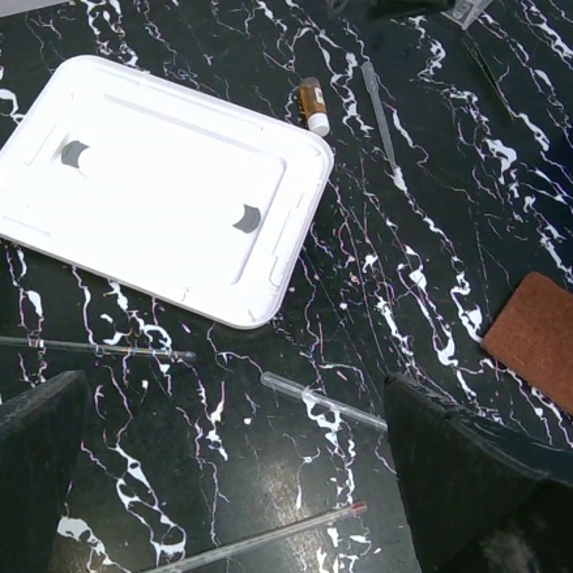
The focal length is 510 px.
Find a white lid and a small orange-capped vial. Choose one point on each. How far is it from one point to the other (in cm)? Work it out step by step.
White lid: pixel (183, 199), depth ≈ 48.3 cm
Small orange-capped vial: pixel (311, 98), depth ≈ 52.6 cm
Gap in the image plane ≈ 17.2 cm
Depth gap = 52.6 − 48.3 = 4.3 cm
Distance = √(gap in the image plane² + depth gap²) = √(17.2² + 4.3²) = 17.7 cm
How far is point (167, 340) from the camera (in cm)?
43.9
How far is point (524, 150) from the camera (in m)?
0.541
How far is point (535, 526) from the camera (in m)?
0.073
